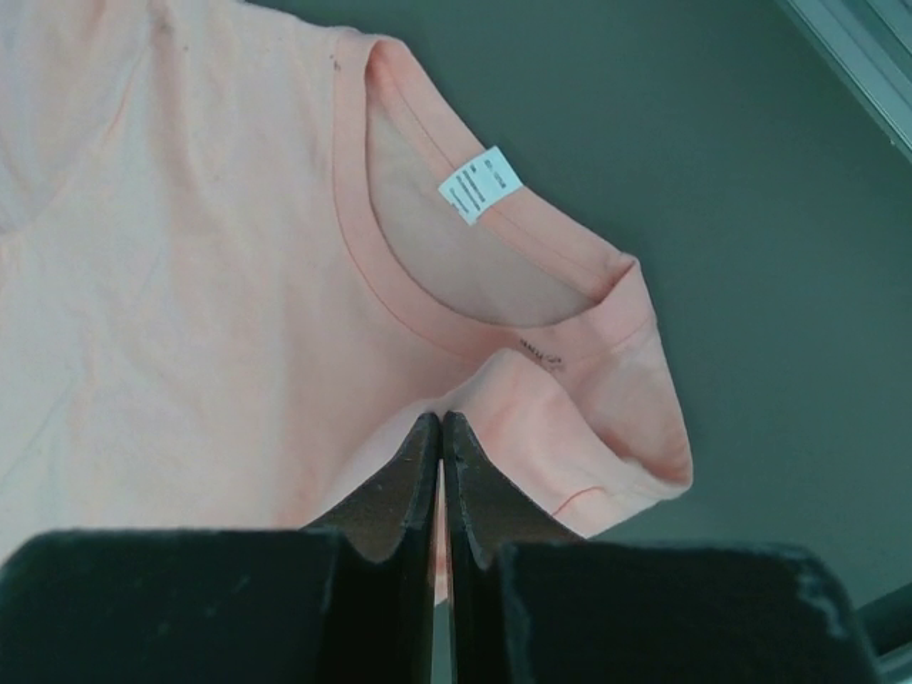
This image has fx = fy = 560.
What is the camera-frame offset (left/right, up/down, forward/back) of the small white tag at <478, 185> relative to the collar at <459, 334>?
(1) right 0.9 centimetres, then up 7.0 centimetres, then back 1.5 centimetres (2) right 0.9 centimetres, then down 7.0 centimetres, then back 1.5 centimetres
1
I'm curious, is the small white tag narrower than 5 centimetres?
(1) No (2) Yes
2
